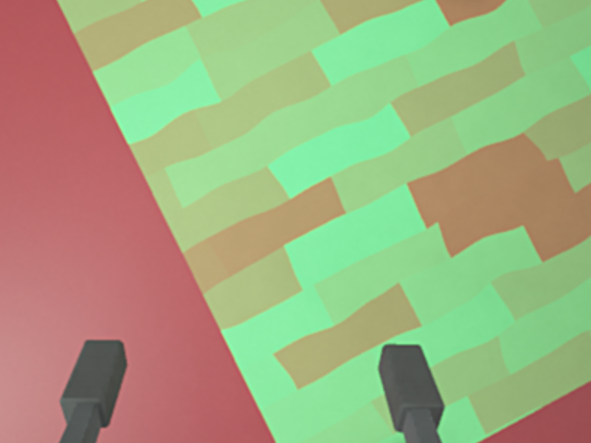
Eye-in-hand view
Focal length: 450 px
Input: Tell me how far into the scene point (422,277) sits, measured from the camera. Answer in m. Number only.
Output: 0.189
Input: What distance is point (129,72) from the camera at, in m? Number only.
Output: 0.176
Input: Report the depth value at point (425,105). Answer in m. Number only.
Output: 0.188
